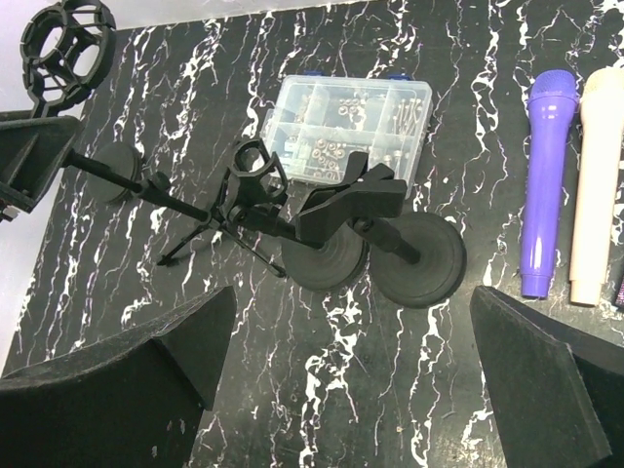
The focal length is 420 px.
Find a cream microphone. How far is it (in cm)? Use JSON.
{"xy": [607, 101], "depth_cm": 40.3}
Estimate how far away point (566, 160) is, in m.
0.448
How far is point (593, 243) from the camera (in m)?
0.397
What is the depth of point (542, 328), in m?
0.098
